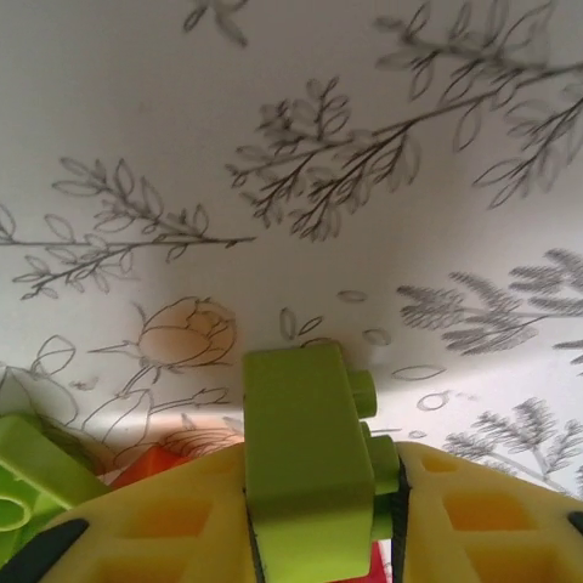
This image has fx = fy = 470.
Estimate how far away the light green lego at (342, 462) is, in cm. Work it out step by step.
Physical span ≈ 2.6 cm
Opposite edges: (246, 464), (398, 461)
Apparent span = √((398 − 246)² + (464 − 461)²) = 152 px
Depth = focal length × physical span / apparent span = 470 × 2.6 / 152 = 8.0 cm
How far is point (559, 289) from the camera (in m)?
0.094
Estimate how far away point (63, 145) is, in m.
0.067
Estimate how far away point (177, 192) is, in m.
0.073
